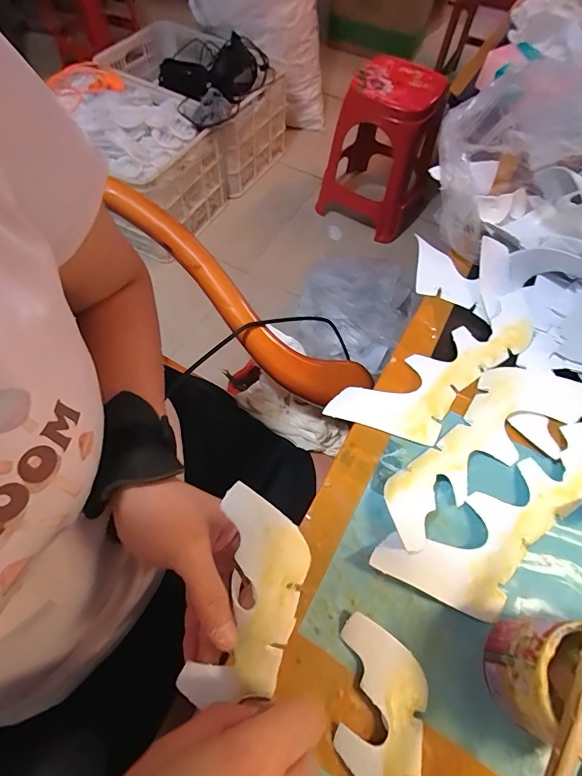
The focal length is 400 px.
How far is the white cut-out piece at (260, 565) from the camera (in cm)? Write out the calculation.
Edge pixels: (255, 492), (199, 710)
Physical size ≈ 13.0 cm
Apparent size = √((255 − 199)² + (710 − 492)²) = 225 px
Distance = focal length × physical size / apparent size = 400 × 13.0 / 225 = 23.1 cm
